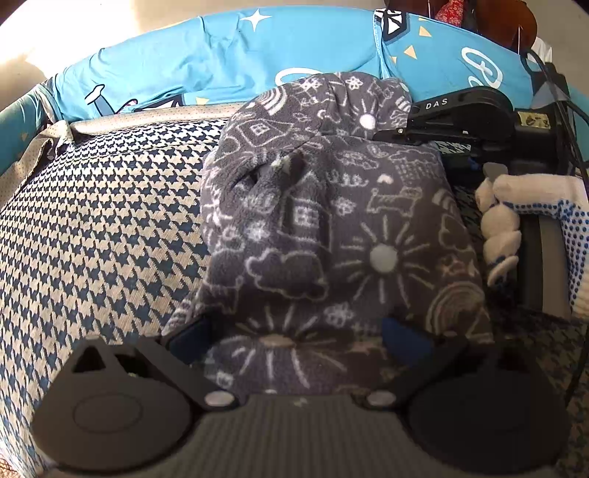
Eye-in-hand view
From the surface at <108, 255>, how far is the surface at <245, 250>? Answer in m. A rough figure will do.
About 0.16 m apart.

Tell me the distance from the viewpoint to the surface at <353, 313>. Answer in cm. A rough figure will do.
The depth is 14 cm.

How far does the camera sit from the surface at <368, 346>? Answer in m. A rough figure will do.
It's roughly 0.13 m from the lens.

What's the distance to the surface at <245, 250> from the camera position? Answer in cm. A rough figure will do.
Its depth is about 14 cm.

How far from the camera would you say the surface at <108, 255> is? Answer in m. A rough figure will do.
About 0.20 m from the camera.

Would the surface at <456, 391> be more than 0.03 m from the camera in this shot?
Yes

